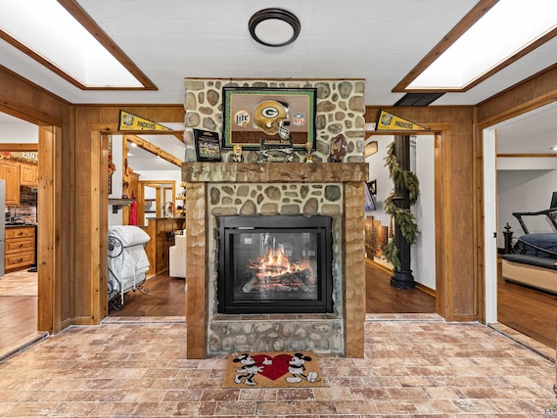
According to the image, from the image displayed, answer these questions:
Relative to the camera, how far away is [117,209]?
17.4 feet

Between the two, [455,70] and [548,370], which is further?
[455,70]

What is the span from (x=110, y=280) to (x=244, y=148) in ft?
8.49

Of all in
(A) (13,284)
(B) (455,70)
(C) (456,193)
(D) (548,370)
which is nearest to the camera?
(D) (548,370)

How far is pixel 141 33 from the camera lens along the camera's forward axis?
2140 millimetres

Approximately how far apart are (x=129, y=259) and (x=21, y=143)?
7.46 feet

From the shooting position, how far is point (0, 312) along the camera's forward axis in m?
3.86

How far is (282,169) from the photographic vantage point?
8.46 ft

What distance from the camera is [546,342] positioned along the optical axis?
2954 mm

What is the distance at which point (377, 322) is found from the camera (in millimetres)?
3518

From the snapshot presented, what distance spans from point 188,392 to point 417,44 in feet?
9.37

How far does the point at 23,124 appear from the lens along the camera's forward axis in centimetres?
464

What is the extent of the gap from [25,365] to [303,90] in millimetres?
3187

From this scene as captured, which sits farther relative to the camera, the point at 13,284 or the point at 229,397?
the point at 13,284

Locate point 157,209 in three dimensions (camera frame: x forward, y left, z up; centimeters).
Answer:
(1141, 427, -4)

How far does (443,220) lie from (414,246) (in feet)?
5.62

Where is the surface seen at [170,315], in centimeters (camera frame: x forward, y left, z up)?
(373, 124, -122)

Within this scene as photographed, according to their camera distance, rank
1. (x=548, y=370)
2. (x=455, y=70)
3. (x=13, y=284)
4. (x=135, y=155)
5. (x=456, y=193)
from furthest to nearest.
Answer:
(x=135, y=155)
(x=13, y=284)
(x=456, y=193)
(x=455, y=70)
(x=548, y=370)

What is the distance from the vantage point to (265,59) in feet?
8.24

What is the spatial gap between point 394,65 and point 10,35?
2687mm

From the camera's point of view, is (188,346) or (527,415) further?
(188,346)

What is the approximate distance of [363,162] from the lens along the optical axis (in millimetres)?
2775

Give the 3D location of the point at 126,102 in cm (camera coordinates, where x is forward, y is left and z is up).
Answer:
(337, 158, 111)
